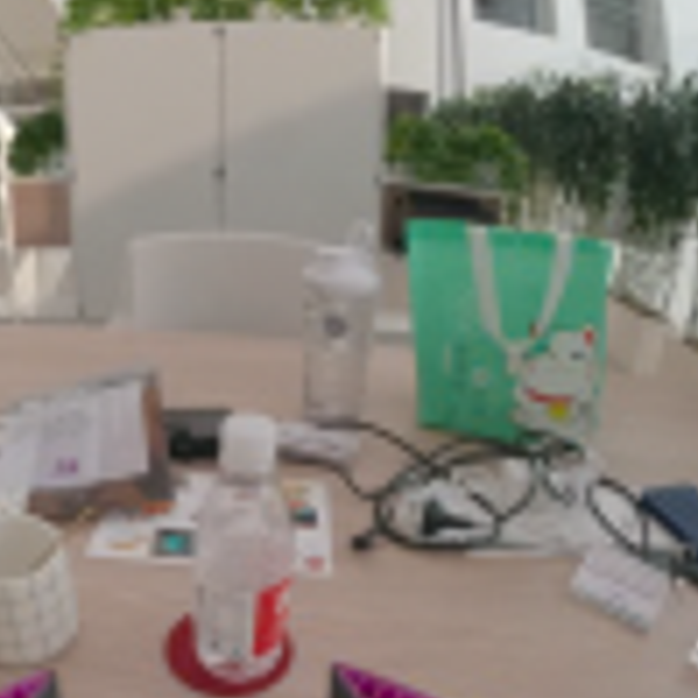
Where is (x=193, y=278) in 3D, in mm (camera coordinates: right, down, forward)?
(-278, -133, 1103)

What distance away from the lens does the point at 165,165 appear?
2.791 metres

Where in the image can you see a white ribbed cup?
(17, 574)

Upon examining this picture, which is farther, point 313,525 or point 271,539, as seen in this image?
point 313,525

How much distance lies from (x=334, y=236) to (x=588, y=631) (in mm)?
2638

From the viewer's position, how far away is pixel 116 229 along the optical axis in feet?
9.393

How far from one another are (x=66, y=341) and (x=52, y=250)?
240.0cm

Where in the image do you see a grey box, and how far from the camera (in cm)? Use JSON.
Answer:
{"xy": [74, 447], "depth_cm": 56.7}

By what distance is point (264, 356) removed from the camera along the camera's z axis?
951mm

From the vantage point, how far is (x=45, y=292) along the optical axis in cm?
331.1

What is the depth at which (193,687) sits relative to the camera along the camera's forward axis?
1.106 ft

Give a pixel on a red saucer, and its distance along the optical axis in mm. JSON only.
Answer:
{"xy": [193, 666], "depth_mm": 355}

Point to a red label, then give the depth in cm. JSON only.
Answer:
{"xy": [271, 609], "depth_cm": 33.7}

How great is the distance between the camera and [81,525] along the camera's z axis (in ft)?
1.593

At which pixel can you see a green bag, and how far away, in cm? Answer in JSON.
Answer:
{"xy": [497, 327], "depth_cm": 70.0}

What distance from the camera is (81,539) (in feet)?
1.526

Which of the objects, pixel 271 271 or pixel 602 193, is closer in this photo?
pixel 271 271

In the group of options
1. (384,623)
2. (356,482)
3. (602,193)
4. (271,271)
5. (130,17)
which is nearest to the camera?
(384,623)

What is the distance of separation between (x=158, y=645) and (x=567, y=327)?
1.796 ft

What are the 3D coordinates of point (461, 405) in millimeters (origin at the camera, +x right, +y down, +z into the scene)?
(139, 64, 738)

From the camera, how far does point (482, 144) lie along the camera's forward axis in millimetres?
2910

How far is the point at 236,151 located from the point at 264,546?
272.9cm
